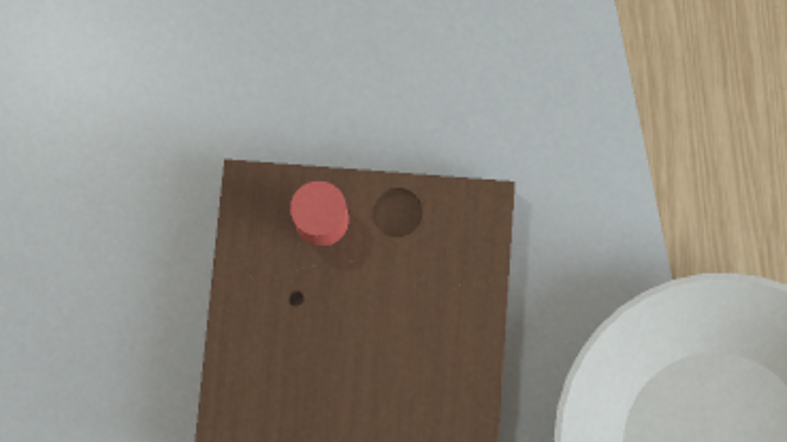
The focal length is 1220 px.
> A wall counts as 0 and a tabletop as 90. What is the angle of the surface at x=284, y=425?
90 deg
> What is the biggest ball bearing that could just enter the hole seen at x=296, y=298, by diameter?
0.3 inches
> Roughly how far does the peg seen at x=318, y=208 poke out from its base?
1.0 inches
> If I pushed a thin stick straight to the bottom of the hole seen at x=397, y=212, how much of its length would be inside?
0.2 inches
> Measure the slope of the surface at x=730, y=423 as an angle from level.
0 deg
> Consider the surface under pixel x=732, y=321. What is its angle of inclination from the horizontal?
35 deg
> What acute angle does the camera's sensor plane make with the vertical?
78 deg
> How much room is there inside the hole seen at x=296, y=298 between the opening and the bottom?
0.2 inches
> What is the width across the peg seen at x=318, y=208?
1.0 inches
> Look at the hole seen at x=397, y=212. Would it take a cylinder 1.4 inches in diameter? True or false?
false
